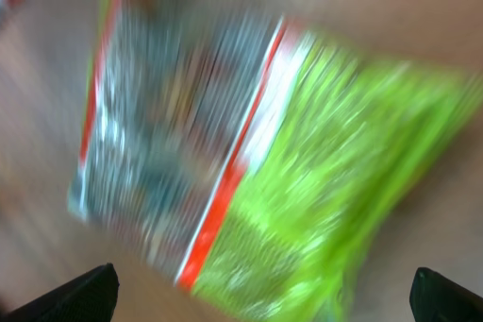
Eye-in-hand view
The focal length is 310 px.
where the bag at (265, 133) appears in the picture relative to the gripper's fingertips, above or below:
above
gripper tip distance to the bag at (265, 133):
2.6 inches
